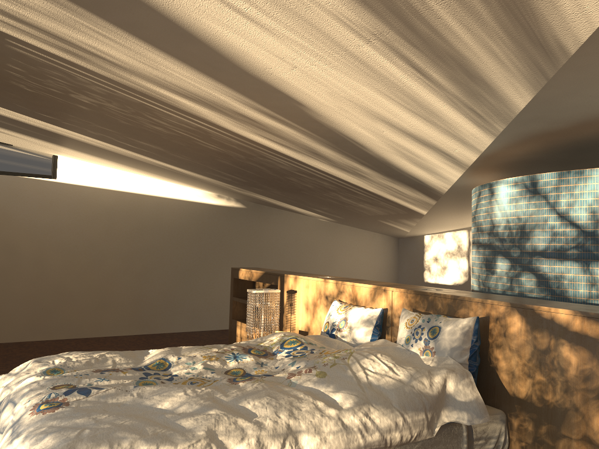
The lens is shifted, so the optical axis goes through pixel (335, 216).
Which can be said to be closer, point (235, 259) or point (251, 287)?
point (251, 287)

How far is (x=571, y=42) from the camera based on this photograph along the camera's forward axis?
6.91 feet

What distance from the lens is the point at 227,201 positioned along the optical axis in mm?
7586

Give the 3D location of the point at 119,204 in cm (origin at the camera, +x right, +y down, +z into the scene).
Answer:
(-284, -16, 681)

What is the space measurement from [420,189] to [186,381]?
130 inches

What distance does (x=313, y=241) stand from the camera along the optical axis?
832cm

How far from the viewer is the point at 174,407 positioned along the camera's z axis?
1969 mm

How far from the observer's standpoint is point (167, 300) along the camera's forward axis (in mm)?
7076

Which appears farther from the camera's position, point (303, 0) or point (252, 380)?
point (252, 380)

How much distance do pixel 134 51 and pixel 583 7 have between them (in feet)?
7.48

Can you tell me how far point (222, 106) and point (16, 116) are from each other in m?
2.53

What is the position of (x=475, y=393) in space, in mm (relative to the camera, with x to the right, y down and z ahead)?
(614, 780, 2277)

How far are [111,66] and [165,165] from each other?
2924 millimetres

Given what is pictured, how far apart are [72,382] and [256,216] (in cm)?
560

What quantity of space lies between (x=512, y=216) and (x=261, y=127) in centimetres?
194

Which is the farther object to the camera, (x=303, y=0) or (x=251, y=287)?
(x=251, y=287)

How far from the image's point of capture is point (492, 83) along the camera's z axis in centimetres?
258

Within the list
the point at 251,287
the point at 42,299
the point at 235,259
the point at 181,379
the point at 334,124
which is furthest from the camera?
the point at 235,259

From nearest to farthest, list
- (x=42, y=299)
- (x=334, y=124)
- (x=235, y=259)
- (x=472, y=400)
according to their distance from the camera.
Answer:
1. (x=472, y=400)
2. (x=334, y=124)
3. (x=42, y=299)
4. (x=235, y=259)

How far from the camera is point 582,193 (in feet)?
10.2

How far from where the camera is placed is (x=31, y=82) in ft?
12.3

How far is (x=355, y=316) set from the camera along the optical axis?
3331mm

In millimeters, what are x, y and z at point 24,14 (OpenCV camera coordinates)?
(-1597, -1039, 2653)
